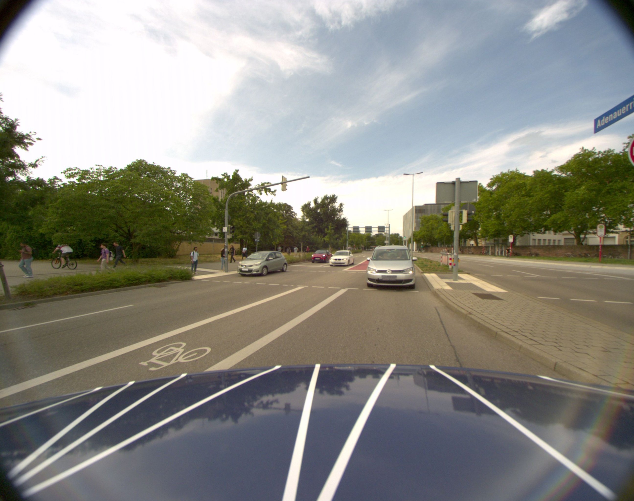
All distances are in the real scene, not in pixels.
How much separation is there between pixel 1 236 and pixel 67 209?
1305 centimetres

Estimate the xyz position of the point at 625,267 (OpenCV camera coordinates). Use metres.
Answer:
(21.62, 1.03, 15.65)

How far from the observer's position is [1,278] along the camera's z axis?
660 cm

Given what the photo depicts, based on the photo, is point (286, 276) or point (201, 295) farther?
point (286, 276)

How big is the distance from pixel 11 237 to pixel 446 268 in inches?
1294

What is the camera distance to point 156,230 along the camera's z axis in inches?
566

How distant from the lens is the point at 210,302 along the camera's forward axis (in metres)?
7.38

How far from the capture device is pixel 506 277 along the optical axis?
11618mm

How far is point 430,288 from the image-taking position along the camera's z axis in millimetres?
9011

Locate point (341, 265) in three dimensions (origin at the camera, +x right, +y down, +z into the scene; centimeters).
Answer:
(218, 121, 2092)

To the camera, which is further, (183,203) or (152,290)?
(183,203)

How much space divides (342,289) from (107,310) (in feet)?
25.0

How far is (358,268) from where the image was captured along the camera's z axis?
1778 cm

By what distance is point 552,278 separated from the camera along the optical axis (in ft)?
35.8

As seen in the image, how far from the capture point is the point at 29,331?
485 cm

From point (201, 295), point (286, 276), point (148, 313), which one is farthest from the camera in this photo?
point (286, 276)

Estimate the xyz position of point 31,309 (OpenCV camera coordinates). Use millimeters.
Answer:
(-8563, 1685, 6643)

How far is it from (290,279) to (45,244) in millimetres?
22028

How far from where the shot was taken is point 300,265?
2203 cm

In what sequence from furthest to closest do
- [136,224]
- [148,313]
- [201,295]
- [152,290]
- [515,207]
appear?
[515,207], [136,224], [152,290], [201,295], [148,313]

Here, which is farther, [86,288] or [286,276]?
[286,276]

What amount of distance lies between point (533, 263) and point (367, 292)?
26.8 metres

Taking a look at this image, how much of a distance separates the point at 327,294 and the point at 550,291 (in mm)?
7991
